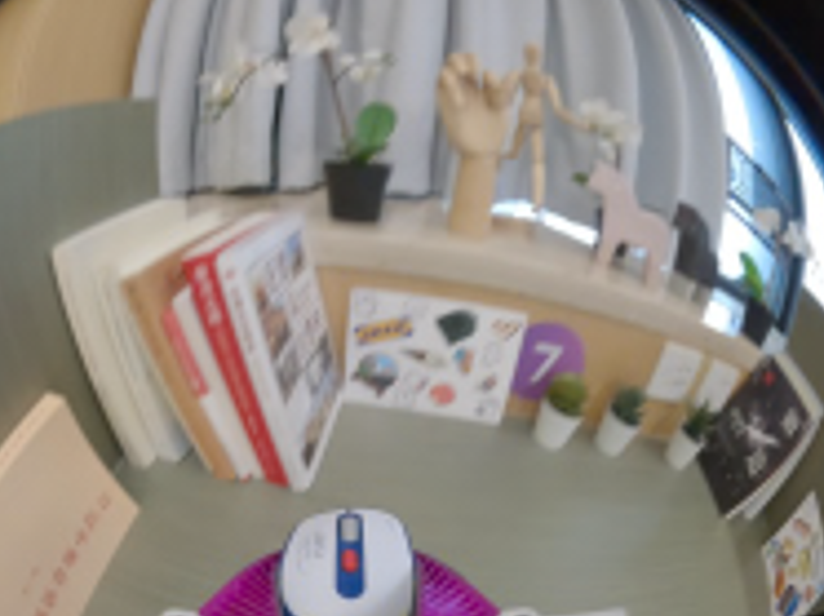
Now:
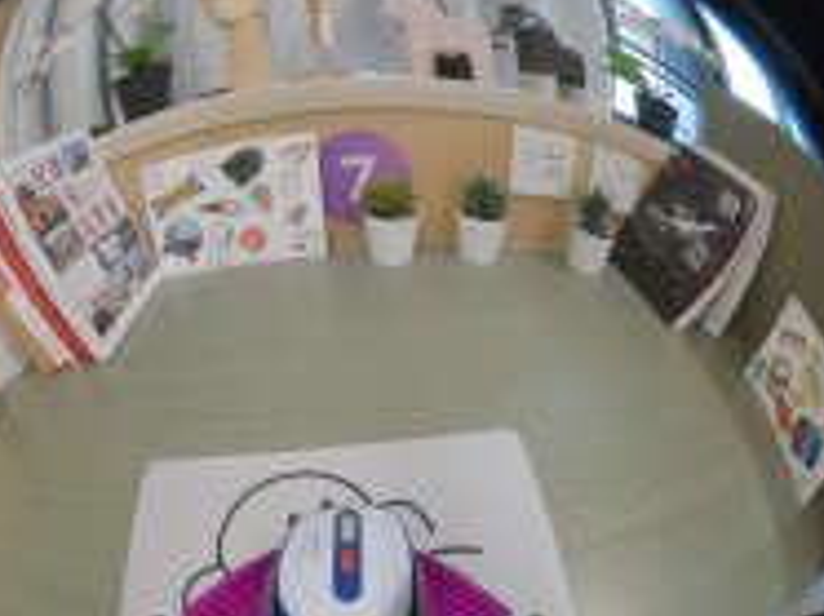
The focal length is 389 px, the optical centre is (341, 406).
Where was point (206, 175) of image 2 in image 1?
[419, 321]
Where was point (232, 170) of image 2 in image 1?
[445, 326]
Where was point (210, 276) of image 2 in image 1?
[390, 414]
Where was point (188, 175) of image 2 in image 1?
[402, 315]
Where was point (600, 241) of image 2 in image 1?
[693, 445]
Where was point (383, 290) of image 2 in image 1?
[547, 475]
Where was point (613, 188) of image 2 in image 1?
[714, 395]
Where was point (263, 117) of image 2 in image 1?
[489, 286]
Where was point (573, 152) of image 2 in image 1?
[697, 366]
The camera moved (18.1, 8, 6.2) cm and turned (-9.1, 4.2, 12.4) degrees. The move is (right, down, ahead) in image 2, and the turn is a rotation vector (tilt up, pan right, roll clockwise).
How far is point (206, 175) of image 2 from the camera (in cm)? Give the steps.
In image 1: (419, 321)
Lens distortion: too large to triangulate
Depth ≈ 36.0 cm
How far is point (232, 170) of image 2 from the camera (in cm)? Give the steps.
In image 1: (445, 326)
Lens distortion: too large to triangulate
Depth ≈ 36.0 cm
